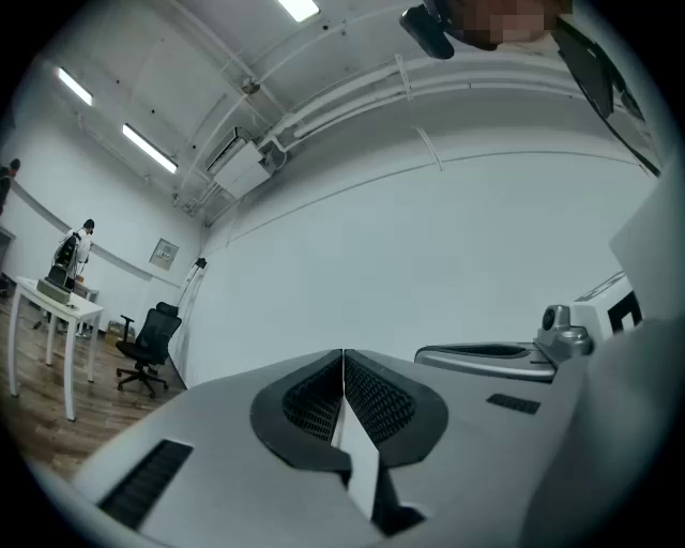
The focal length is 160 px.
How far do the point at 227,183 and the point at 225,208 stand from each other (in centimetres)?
108.8

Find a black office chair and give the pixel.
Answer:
(146, 346)

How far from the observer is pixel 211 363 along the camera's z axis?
123.5cm

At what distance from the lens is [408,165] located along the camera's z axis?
41.14 inches

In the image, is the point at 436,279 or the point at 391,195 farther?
the point at 391,195

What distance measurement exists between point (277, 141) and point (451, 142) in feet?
5.579

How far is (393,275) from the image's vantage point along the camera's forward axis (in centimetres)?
78.3

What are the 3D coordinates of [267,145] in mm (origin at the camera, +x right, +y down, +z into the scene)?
(-962, -1622, 1634)

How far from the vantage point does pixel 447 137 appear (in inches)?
38.55

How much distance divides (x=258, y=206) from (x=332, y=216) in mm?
1504

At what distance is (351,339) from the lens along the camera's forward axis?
74.7cm

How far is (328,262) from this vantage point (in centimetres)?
102.2

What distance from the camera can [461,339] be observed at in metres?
0.531

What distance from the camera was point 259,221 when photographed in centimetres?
182.7

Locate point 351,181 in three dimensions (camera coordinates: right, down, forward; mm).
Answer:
(76, -769, 1261)

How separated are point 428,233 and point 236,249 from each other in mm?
2146

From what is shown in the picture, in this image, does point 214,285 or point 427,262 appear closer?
point 427,262
